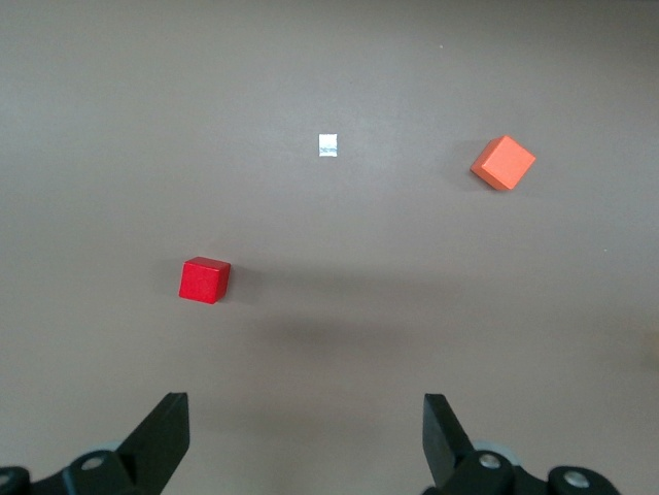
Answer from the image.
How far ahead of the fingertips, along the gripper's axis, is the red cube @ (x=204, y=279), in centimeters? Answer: Around 36.3 cm.
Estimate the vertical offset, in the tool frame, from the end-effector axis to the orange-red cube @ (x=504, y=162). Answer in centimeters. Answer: 14.4 cm up.
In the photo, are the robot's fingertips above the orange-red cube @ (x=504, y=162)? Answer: No.
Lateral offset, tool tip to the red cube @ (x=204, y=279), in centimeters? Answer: 16.0 cm to the left.
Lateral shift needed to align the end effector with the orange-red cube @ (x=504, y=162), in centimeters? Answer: 22.2 cm to the right.
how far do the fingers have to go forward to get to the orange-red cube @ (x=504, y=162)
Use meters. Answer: Around 0.343 m.
